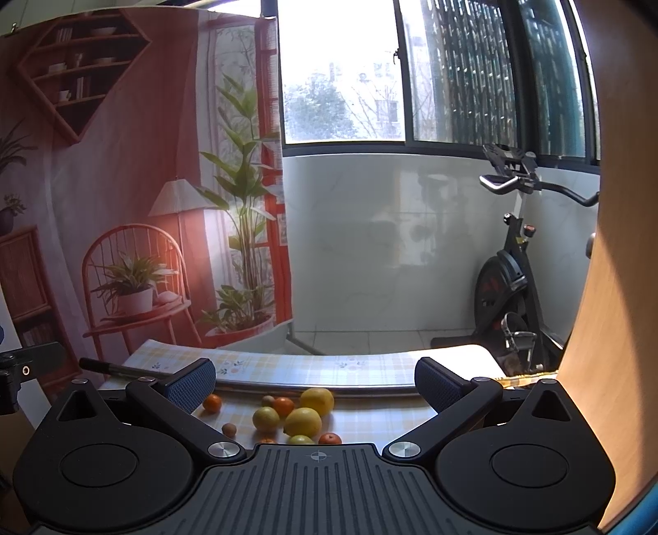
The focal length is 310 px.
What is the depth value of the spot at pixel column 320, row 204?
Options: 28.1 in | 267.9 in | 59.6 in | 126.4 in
59.6 in
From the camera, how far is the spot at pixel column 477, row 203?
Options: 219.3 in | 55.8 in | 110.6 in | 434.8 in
55.8 in
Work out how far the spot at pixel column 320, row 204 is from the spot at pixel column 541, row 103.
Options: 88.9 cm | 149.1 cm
149.1 cm
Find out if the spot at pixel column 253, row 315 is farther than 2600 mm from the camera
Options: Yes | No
No
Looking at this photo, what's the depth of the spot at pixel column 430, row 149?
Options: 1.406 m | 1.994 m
1.406 m
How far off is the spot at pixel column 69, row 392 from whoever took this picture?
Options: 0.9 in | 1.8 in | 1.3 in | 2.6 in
2.6 in
